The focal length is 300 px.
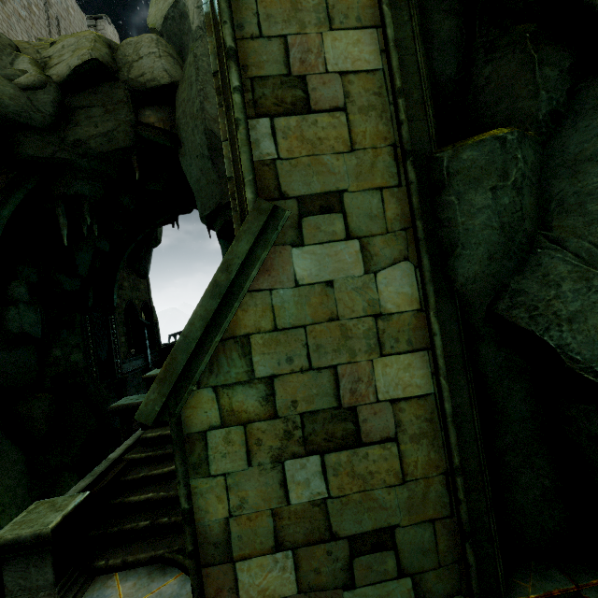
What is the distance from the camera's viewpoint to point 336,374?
2.88m

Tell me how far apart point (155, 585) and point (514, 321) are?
604cm

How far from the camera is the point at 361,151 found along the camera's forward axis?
2977mm

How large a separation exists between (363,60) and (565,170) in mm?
2196

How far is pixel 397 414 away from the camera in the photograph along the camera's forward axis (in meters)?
2.91

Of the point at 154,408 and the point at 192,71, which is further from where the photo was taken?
the point at 192,71

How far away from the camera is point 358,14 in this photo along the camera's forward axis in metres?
3.02

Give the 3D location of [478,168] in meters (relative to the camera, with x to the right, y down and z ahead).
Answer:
(1.65, -1.19, 2.74)

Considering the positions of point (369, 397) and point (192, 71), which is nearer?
point (369, 397)

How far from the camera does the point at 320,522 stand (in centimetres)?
283

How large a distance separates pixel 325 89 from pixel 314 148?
61cm

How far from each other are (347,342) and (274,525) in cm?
184

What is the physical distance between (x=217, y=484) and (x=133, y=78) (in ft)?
54.1

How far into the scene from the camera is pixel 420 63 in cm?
299

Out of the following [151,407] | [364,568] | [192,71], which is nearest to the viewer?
[151,407]

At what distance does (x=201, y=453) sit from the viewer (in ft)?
9.09

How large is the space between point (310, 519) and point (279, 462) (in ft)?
2.01

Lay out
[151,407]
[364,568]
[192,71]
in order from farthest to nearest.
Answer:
[192,71]
[364,568]
[151,407]

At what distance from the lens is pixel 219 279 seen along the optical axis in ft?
9.00

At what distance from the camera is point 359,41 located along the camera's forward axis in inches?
119

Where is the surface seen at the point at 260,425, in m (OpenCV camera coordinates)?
(-0.37, 1.19, 2.82)

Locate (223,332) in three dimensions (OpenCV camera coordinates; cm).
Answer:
(-70, 31, 280)
